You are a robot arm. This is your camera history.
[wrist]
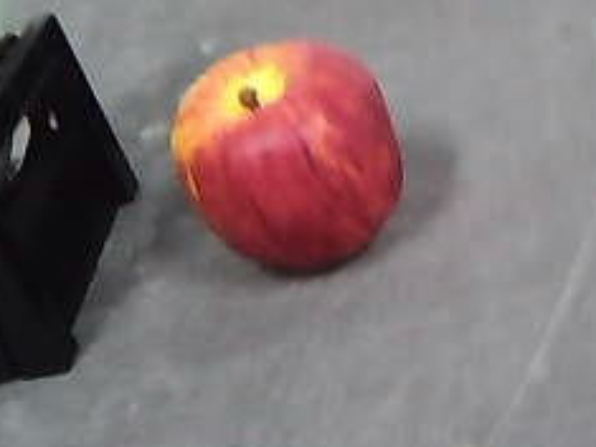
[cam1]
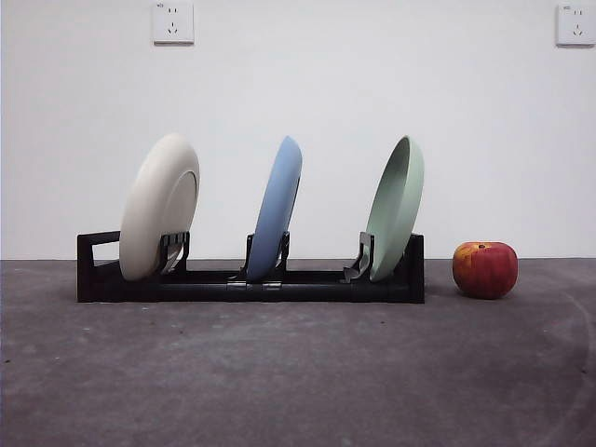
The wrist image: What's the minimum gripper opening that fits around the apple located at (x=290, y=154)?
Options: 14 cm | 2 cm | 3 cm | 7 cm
7 cm
